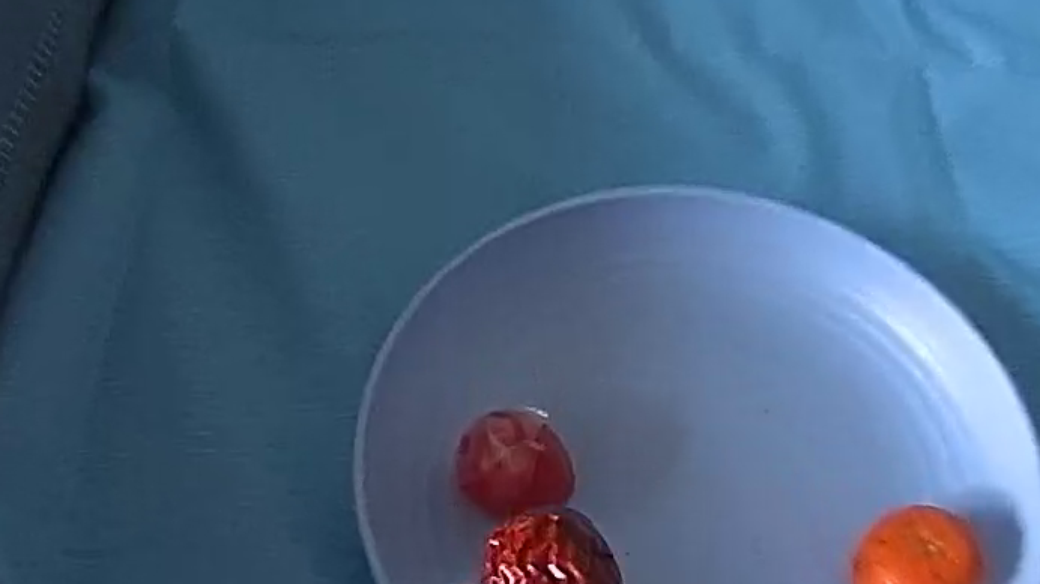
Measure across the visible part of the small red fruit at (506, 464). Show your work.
Actual size ≈ 3.1 cm
Edge pixels: (452, 477), (565, 450)
Apparent size = √((565 - 452)² + (477 - 450)²) = 116 px
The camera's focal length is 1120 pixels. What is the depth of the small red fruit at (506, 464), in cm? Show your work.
Distance from the camera = focal length · actual size / apparent size = 1120 · 3.1 / 116 = 29.9 cm
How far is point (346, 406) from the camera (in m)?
0.33
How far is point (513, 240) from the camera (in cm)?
34.3
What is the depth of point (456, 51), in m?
0.43
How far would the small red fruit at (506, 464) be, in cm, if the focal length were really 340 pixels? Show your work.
Distance from the camera = focal length · actual size / apparent size = 340 · 3.1 / 116 = 9.1 cm
